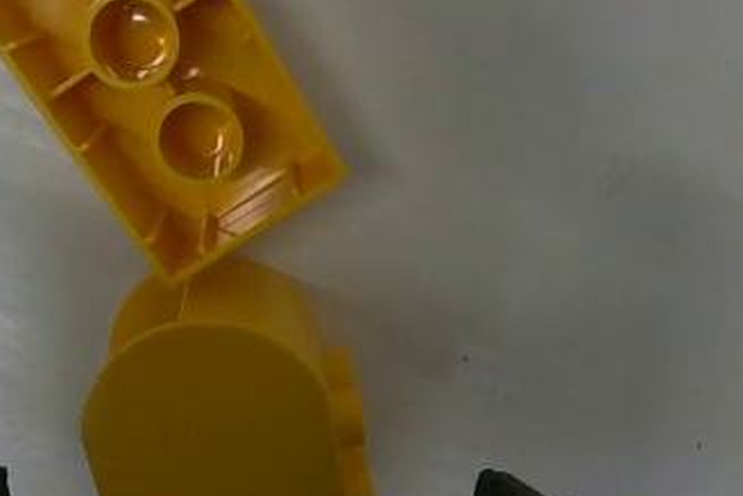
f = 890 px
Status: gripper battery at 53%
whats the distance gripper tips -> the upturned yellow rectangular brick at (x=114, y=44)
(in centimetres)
7 centimeters

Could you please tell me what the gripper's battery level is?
The gripper's battery is at 53%.

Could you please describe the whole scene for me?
Two yellow plastic toy bricks are close together on a plain grey surface, one upside down with its hollow underside showing and the other with a rounded end. The right side of the surface is mostly empty. Dark tips, probably the gripper's, show at the bottom edge.

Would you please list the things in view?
Two yellow toy bricks, dark gripper tips

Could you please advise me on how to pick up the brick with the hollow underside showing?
Grip it gently by its outer sides.

